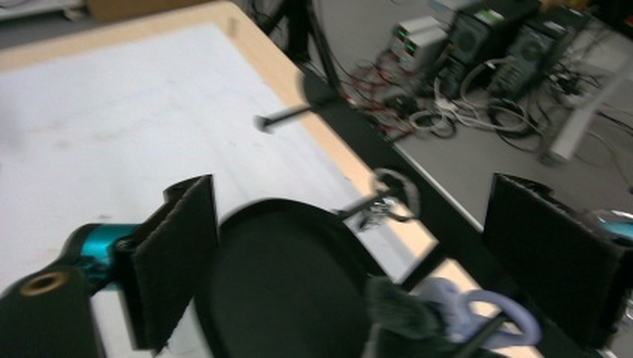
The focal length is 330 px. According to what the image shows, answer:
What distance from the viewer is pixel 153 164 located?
0.375 meters

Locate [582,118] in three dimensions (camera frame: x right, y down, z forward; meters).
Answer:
(1.146, -0.257, 1.384)

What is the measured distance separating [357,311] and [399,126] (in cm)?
118.5

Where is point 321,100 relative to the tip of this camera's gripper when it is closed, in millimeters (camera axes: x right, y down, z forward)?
(-6, -50, 70)

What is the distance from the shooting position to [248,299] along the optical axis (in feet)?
0.964

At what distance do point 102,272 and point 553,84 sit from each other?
6.589 feet

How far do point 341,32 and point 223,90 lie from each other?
1.568 meters

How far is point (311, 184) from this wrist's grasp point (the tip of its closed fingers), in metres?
0.262

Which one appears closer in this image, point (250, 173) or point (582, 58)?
point (250, 173)

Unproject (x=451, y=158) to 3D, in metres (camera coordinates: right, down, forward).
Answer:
(0.547, -0.079, 1.311)

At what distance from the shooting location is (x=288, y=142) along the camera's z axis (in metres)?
0.409

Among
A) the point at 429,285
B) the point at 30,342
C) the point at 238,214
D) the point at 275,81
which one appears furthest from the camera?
the point at 275,81

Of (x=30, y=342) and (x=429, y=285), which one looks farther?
(x=429, y=285)

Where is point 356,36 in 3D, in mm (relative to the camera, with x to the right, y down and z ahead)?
(222, -797, 1817)

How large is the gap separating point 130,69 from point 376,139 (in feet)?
1.497

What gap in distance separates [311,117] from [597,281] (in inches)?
16.25

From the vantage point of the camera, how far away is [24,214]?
0.328 meters

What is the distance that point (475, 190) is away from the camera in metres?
1.228

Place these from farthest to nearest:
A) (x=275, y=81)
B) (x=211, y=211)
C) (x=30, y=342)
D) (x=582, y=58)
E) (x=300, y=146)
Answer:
(x=582, y=58) → (x=275, y=81) → (x=300, y=146) → (x=211, y=211) → (x=30, y=342)

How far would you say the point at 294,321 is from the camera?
0.286m

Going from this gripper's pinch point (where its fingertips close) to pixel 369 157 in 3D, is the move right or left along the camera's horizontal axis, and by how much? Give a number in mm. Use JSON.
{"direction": "right", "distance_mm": 19}

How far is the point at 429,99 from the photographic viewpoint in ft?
4.889

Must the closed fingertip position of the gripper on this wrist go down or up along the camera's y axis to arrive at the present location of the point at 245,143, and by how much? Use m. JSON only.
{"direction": "up", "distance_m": 0.049}

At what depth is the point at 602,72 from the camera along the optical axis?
175.7cm

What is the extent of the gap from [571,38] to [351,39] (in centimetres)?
99.1

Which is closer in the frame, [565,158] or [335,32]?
[565,158]

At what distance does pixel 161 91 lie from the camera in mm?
448
